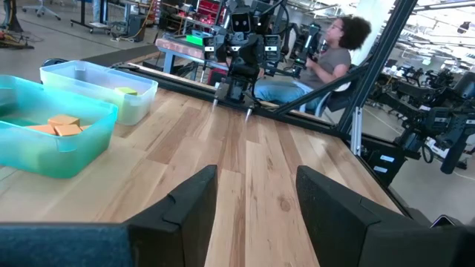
- the teal bin at x=53, y=156 lateral offset from the jaws: left 230 mm
- approach-axis distance from the fingertips to the orange block at x=60, y=128: 238 mm
- sideways offset of the orange block at x=60, y=128 from fingertips: left 276 mm
